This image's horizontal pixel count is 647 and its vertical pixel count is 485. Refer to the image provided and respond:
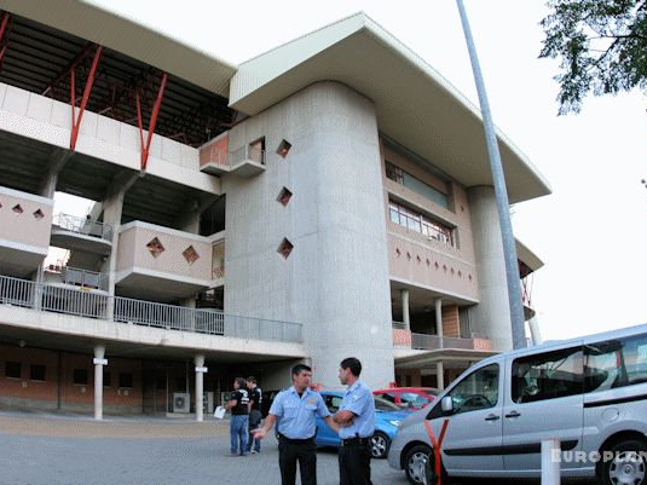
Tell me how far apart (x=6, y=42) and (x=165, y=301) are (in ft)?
45.4

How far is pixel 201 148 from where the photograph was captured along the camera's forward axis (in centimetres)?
3277

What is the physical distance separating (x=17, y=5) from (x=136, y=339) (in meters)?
14.9

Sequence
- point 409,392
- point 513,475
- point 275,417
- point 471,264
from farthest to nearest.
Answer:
point 471,264, point 409,392, point 513,475, point 275,417

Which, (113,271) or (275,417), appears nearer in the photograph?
(275,417)

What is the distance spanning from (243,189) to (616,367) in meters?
26.0

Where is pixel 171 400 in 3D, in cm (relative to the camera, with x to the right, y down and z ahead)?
(-648, 674, 2720)

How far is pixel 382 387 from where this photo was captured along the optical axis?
26.6m

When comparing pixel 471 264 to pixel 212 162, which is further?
pixel 471 264

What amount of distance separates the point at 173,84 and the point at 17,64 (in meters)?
7.38

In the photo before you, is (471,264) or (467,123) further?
(471,264)

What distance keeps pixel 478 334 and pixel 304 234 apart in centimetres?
1623

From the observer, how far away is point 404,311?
32923 millimetres

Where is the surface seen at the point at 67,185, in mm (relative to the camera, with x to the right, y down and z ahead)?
(-12783, -2835, 31776)

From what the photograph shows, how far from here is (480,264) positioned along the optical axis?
40433mm

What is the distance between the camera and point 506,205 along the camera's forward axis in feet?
37.0

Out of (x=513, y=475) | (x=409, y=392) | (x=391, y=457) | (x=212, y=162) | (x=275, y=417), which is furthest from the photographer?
(x=212, y=162)

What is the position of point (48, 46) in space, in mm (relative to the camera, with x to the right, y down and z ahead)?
(-12778, -9121, 29650)

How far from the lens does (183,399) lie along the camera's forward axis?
83.0 ft

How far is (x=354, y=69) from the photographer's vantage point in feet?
93.8

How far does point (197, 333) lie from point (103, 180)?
1203 cm

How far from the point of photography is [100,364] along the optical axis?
21.0 m

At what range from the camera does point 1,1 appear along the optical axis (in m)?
25.5
